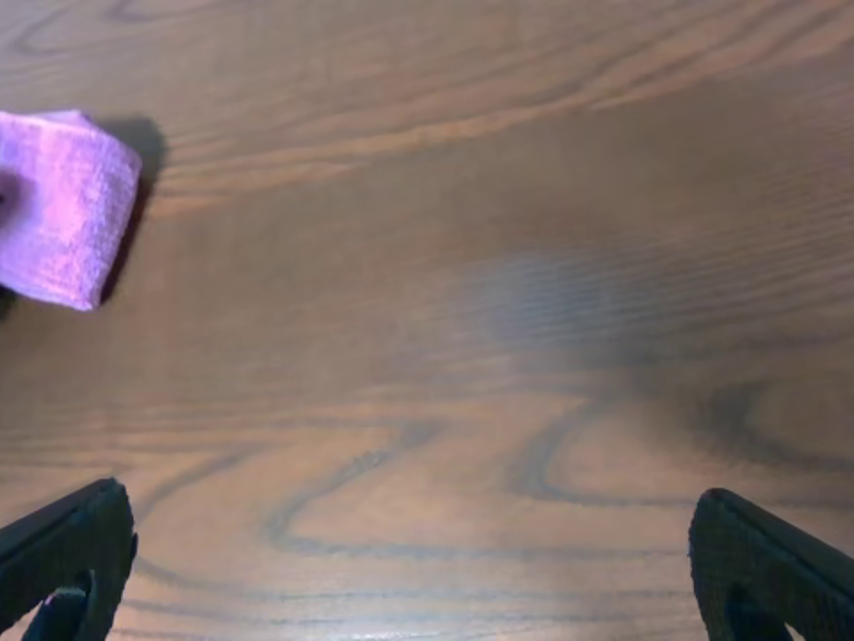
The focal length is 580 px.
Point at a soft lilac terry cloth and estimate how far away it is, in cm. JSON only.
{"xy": [38, 241], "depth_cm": 39.9}
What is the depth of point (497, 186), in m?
0.351
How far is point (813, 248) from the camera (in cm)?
28.8
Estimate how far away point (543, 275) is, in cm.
32.2
